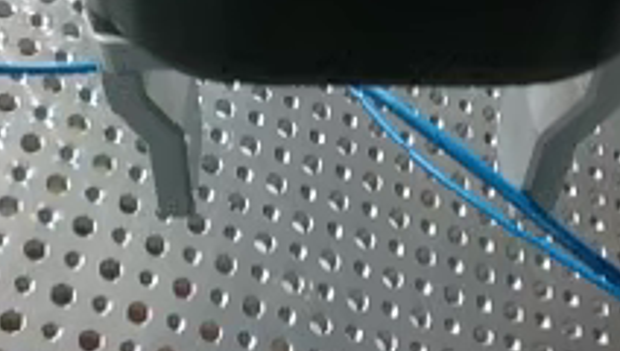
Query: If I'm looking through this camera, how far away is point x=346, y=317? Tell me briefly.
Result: Depth: 35.8 centimetres.
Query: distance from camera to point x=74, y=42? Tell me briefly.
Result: Somewhere near 37.0 centimetres.
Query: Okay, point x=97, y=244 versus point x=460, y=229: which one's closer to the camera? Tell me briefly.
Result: Point x=97, y=244, it seems.
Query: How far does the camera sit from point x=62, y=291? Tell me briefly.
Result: 32.8 centimetres, roughly.
